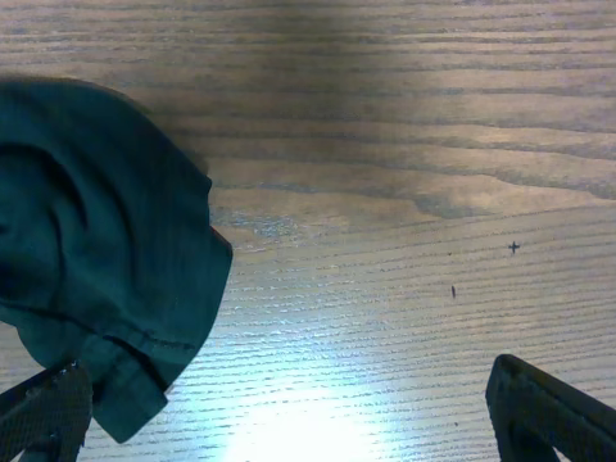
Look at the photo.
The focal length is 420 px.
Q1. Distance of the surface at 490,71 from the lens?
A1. 21.6 cm, roughly.

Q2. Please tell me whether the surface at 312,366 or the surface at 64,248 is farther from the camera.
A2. The surface at 312,366 lies farther out.

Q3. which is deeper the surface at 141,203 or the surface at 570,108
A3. The farther one is the surface at 570,108.

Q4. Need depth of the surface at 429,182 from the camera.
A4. I'd say 21.1 cm.

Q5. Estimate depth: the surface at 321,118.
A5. Roughly 20.5 cm from the viewpoint.

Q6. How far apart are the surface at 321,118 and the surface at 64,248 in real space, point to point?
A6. Just about 13.1 cm.

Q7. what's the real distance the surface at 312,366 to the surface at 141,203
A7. Approximately 11.1 cm.

